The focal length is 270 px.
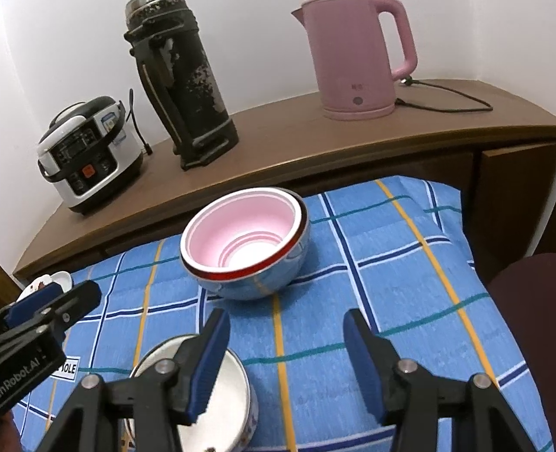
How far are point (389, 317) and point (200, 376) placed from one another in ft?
0.573

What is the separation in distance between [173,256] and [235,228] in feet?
0.360

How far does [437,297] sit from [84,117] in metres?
0.584

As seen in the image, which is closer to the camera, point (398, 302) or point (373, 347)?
point (373, 347)

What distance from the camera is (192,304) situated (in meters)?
0.266

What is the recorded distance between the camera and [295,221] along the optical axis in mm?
227

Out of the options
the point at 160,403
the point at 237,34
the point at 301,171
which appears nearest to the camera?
the point at 160,403

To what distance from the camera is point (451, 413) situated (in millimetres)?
55

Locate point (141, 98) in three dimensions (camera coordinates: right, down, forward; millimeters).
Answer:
(-385, -366, 617)

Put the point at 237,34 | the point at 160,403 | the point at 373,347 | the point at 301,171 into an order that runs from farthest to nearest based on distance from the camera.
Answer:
the point at 237,34, the point at 301,171, the point at 373,347, the point at 160,403

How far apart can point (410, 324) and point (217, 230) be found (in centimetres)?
21.4

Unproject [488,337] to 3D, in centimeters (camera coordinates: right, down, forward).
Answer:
(17.2, 8.7, 15.1)

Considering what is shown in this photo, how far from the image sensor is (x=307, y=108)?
0.542 metres

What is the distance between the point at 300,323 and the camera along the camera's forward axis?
0.219 m

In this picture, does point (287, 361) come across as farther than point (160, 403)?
Yes

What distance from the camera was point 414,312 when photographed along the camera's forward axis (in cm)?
19.4

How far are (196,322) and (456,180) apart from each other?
0.454 metres

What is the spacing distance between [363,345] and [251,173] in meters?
0.302

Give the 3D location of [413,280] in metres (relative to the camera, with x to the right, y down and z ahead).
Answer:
(0.124, 0.048, 0.217)

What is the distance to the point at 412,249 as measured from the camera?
0.796 ft

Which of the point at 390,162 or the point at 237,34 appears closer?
the point at 390,162

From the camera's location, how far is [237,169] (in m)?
0.378

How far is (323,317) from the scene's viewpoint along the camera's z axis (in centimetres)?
21.7
